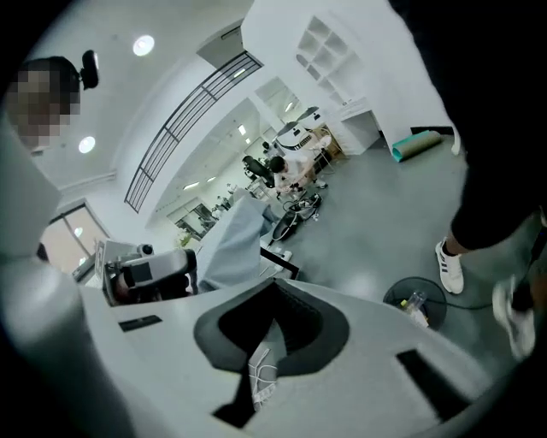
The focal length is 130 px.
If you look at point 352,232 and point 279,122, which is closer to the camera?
point 352,232

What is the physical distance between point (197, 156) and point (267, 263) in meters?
3.83

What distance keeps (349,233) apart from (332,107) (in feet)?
7.87

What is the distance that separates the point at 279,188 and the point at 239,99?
2.67m

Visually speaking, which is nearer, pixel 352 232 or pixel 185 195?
pixel 352 232

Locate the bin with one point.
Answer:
[420,304]

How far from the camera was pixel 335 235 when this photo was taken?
1072mm

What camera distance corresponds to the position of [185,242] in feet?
2.78

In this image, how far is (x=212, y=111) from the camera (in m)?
2.52

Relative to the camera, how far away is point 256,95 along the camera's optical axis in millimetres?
2485

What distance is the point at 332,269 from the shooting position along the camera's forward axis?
867mm

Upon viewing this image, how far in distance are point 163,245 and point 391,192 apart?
5760 millimetres

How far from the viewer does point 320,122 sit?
7.124ft

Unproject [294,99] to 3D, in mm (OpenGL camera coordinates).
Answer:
(873, 5494, -4929)

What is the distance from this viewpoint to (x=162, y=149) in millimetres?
2728

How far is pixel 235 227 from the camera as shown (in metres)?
0.53

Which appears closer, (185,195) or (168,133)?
(168,133)

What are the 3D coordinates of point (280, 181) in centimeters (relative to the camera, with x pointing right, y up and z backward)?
(6.9, 49.0, -188.3)
